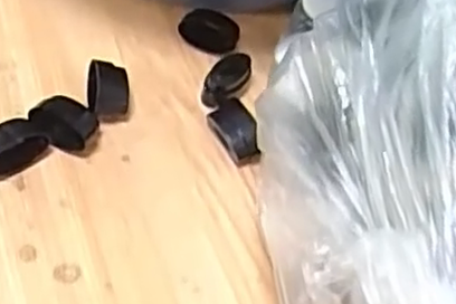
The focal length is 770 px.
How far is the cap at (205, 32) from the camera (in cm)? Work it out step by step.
Endpoints: (178, 31), (240, 31)
Real size ≈ 3.6 cm
Size in pixels = 240 - 178 = 62 px
Distance = focal length · real size / size in pixels = 770 · 3.6 / 62 = 44.7 cm
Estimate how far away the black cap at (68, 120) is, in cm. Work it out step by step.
Endpoints: (38, 103), (85, 149)
Real size ≈ 3.4 cm
Size in pixels = √((85 - 38)² + (149 - 103)²) = 66 px
Distance = focal length · real size / size in pixels = 770 · 3.4 / 66 = 39.7 cm
